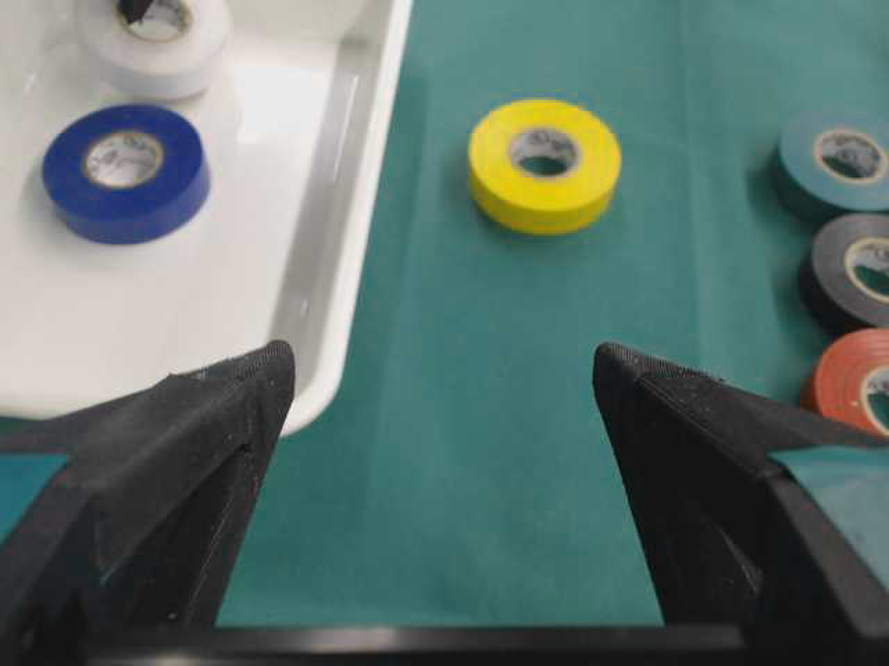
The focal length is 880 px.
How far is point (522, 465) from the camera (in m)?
0.367
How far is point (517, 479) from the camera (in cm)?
36.4
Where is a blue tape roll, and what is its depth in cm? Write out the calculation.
Location: (125, 172)
Edge pixels: (52, 199), (202, 149)
Apparent size = √((202 - 52)² + (199 - 149)²) = 158 px
True size ≈ 7.3 cm
Depth = focal length × true size / apparent size = 880 × 7.3 / 158 = 40.7 cm
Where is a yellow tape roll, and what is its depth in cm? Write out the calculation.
Location: (545, 158)
Edge pixels: (470, 167), (620, 167)
Apparent size = 620 - 470 = 150 px
True size ≈ 7.4 cm
Depth = focal length × true size / apparent size = 880 × 7.4 / 150 = 43.4 cm
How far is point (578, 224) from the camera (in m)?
0.430
